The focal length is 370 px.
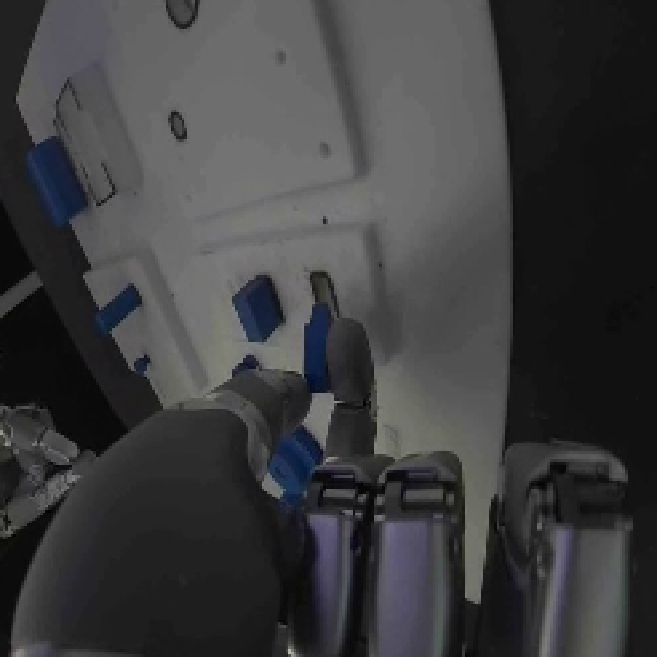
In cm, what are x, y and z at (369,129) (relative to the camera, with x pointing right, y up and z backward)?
(1.5, 5.7, -12.6)

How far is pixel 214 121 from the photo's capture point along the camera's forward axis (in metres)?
0.151

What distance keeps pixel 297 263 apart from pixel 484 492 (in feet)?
0.426

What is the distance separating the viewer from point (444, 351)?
0.151 m

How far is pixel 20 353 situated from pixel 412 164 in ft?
6.238

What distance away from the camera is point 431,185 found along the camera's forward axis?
0.123 metres

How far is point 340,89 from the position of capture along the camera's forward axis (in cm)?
11.8

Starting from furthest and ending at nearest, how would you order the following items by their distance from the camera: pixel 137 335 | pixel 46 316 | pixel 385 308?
pixel 46 316
pixel 137 335
pixel 385 308

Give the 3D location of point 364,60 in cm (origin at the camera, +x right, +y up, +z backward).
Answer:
(1.3, 7.3, -11.5)

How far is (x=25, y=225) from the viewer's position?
1.558ft

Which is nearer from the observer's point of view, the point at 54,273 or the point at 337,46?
the point at 337,46

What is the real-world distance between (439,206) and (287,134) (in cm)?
6.0

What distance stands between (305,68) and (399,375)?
11.3cm

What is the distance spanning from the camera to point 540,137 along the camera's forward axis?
0.101 metres

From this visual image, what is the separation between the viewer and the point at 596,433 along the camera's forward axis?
0.127m

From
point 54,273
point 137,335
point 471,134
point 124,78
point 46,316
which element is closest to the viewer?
point 471,134

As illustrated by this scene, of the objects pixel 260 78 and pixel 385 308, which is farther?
pixel 385 308

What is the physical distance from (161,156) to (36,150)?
0.499 feet

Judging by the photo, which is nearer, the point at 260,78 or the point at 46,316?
the point at 260,78

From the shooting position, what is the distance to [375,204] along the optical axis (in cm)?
13.9

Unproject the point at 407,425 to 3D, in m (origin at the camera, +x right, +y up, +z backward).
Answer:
(0.041, -0.040, -0.186)

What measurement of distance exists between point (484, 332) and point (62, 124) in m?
0.275

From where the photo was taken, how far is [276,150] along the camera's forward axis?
0.142m
